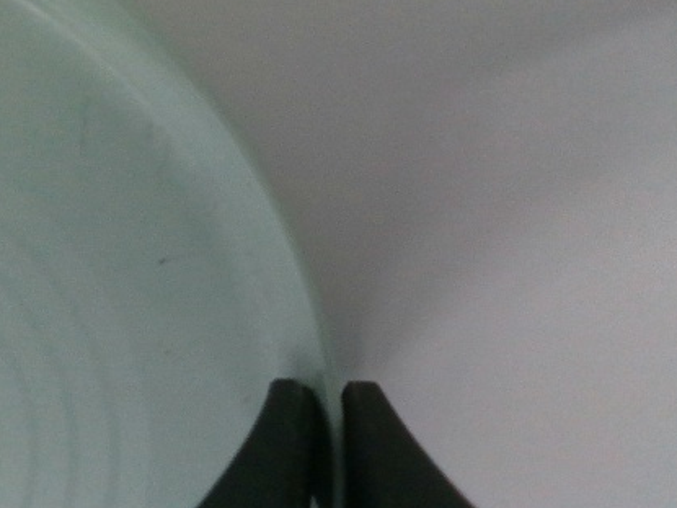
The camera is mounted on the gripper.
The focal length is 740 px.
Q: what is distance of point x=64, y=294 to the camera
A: around 12cm
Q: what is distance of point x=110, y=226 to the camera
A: around 12cm
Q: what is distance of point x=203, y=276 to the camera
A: around 12cm
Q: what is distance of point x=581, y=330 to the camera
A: around 13cm
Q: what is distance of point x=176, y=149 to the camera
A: around 12cm
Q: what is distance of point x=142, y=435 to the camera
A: around 13cm
